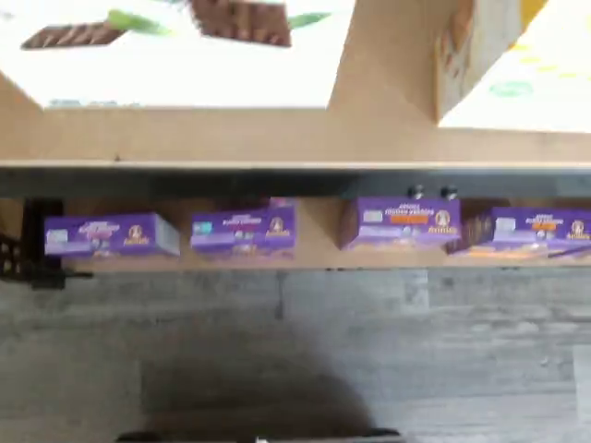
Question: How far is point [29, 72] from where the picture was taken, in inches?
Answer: 9 in

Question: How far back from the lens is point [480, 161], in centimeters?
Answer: 28 cm

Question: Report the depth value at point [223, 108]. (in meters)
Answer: 0.28 m

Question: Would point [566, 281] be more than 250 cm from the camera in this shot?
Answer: no

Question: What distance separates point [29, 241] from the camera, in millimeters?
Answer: 839 mm

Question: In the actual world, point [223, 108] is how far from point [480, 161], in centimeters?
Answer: 13 cm

